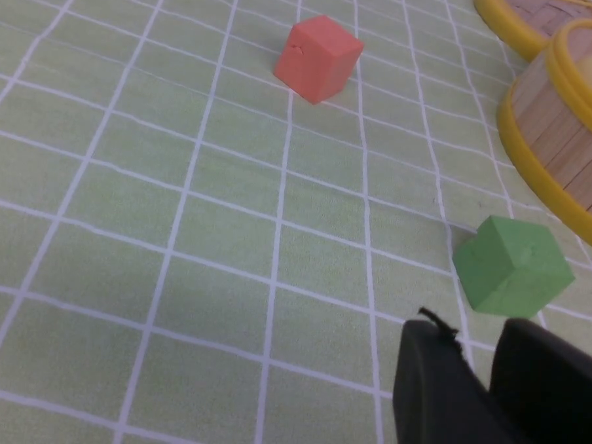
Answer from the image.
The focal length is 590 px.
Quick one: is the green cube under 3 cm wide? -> No.
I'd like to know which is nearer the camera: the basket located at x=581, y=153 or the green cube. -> green cube
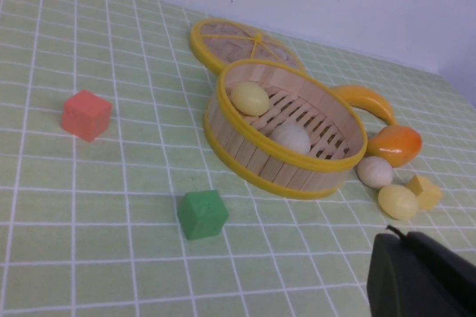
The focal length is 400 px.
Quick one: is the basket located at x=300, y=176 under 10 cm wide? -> No.
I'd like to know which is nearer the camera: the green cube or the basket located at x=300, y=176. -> green cube
